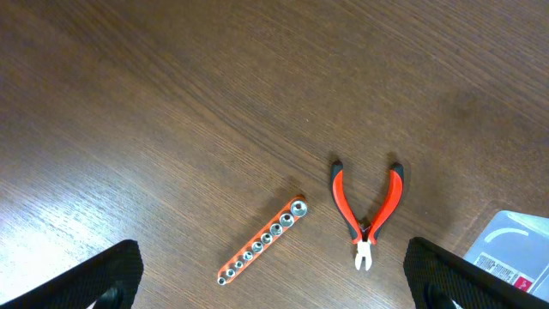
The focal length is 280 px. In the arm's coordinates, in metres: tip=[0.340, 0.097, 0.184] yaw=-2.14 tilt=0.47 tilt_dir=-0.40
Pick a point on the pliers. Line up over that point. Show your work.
Pliers: pixel (363, 235)
Where the gripper would land: (289, 188)
Offset right in the picture: about 0.074 m
Offset up in the picture: about -0.044 m
Picture right, in the arm's axes = (cos(yaw), sin(yaw)) = (cos(-2.14), sin(-2.14)) = (-0.539, -0.842)
Picture up, in the arm's axes = (-sin(yaw), cos(yaw)) = (0.842, -0.539)
Move = offset right * picture right + offset up * picture up = 0.074 * (-0.539, -0.842) + (-0.044) * (0.842, -0.539) = (-0.077, -0.039) m
Target = tip + move = (0.340, 0.097) + (-0.077, -0.039) = (0.263, 0.058) m
Length of the move = sqrt((-0.077)^2 + (-0.039)^2) = 0.086 m
Lined up before moving (within 0.02 m)? 0.086 >= 0.02, so no
